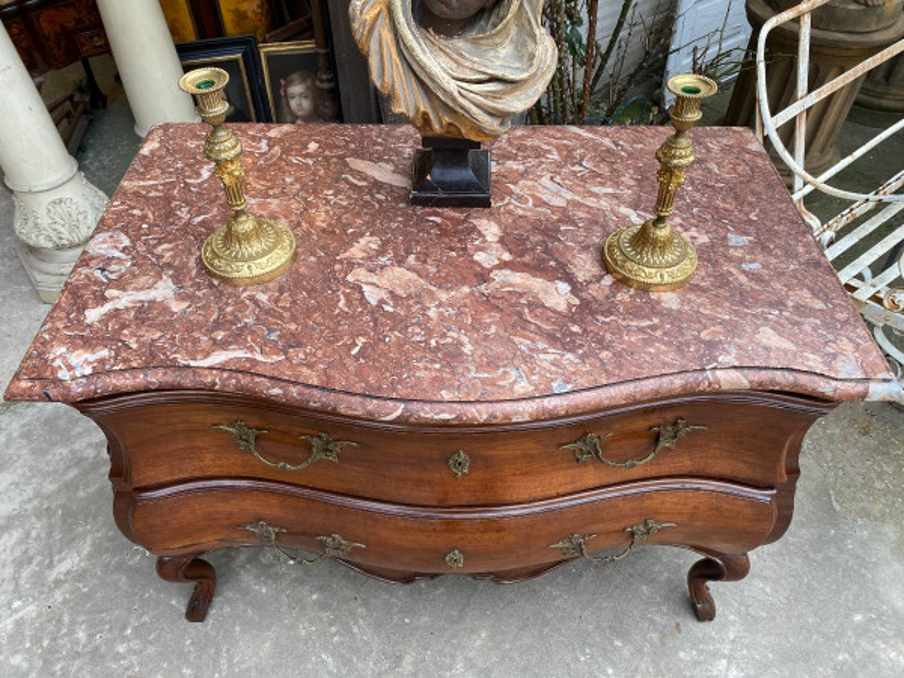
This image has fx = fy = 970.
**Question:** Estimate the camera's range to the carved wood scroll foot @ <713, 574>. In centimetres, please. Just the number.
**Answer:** 161.7

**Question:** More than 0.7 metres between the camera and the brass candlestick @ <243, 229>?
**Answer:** yes

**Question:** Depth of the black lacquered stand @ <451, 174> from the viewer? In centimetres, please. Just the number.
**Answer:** 143.6

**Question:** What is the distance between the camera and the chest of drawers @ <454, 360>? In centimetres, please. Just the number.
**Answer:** 125.0

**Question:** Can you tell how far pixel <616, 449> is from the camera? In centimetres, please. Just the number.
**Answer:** 134.5

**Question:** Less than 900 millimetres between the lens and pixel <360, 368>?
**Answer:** no

